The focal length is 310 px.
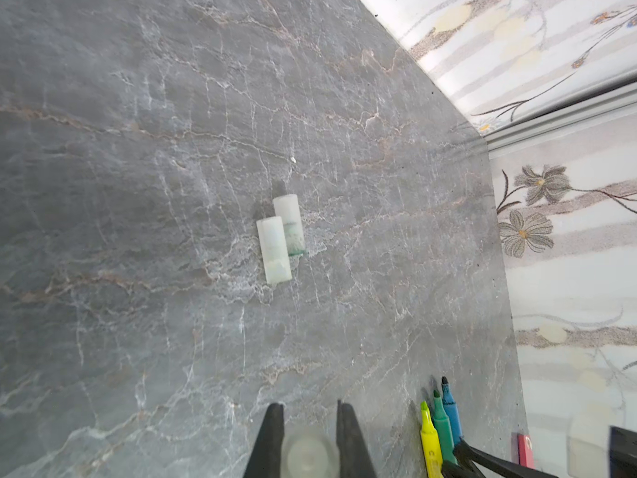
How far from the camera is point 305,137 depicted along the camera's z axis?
23.0 centimetres

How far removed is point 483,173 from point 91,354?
665mm

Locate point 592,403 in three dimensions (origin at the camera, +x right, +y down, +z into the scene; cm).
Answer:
(53.2, 29.8, 60.4)

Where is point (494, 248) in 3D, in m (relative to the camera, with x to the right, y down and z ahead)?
(0.332, 0.018, 0.590)

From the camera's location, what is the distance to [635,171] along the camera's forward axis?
0.588 metres

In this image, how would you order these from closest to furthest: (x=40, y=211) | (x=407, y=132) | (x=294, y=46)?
(x=40, y=211)
(x=294, y=46)
(x=407, y=132)

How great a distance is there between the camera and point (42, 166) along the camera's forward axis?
0.113m

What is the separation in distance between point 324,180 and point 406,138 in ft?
0.566

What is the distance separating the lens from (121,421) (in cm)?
12.0

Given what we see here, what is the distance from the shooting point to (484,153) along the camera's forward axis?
2.089 ft

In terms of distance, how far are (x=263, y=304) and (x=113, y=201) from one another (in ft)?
0.296

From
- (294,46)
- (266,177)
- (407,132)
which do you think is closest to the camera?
(266,177)

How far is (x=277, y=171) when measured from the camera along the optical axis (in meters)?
0.204

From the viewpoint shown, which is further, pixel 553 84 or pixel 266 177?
pixel 553 84

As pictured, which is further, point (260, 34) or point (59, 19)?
point (260, 34)

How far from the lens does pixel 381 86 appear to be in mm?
336

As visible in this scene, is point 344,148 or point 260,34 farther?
point 344,148

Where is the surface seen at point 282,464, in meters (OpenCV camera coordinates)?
(-0.008, 0.047, 0.068)

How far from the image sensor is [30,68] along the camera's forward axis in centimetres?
11.5

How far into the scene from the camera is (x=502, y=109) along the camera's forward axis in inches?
25.61

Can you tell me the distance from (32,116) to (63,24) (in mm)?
42

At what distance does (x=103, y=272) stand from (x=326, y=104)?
0.200 metres

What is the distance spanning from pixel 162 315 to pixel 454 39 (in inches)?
20.33
